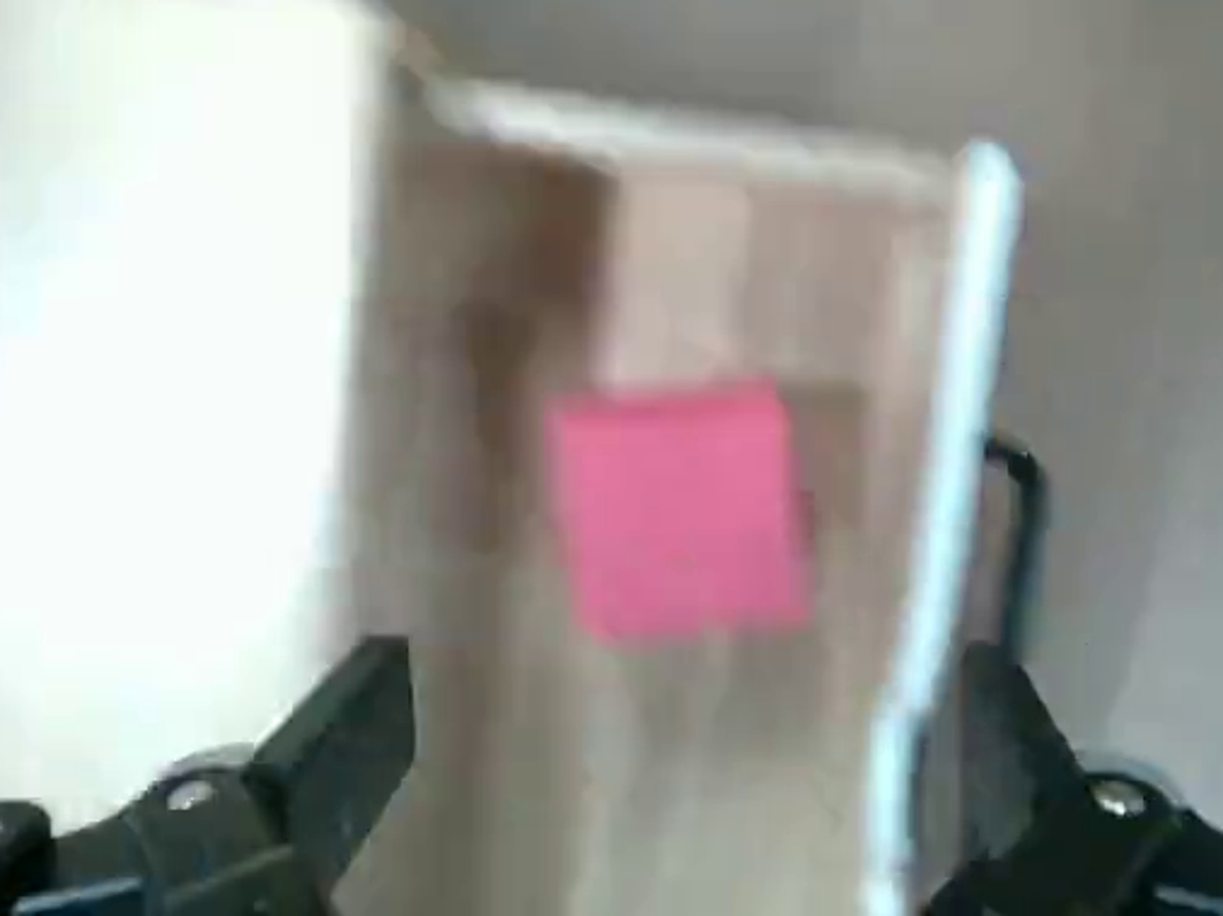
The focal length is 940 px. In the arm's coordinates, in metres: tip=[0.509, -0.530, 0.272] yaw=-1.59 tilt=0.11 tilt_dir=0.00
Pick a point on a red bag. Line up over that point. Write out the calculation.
Red bag: at (685, 506)
Spot straight below the gripper: (719, 521)
Gap right in the picture ≈ -0.009 m
Gap up in the picture ≈ 0.005 m
Picture right, in the arm's axes = (cos(yaw), sin(yaw)) = (cos(-1.59), sin(-1.59)) = (-0.019, -1.000)
Picture up, in the arm's axes = (-sin(yaw), cos(yaw)) = (1.000, -0.019)
Move = gap right * picture right + gap up * picture up = -0.009 * (-0.019, -1.000) + 0.005 * (1.000, -0.019) = (0.005, 0.009) m
New position = tip + move = (0.509, -0.530) + (0.005, 0.009) = (0.514, -0.521) m
Length of the move = sqrt(0.005^2 + 0.009^2) = 0.010 m
Lined up already (within 0.02 m)? 0.010 < 0.02, so yes
